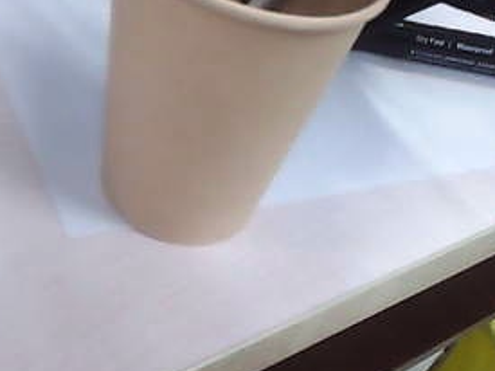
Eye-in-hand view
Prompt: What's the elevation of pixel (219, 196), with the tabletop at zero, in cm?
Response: 2.4

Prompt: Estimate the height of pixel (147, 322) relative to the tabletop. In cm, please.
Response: 0.0

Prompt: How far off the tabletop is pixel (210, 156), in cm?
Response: 4.4

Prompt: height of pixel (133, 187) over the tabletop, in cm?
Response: 1.5

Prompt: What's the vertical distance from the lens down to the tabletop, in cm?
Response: 18.6

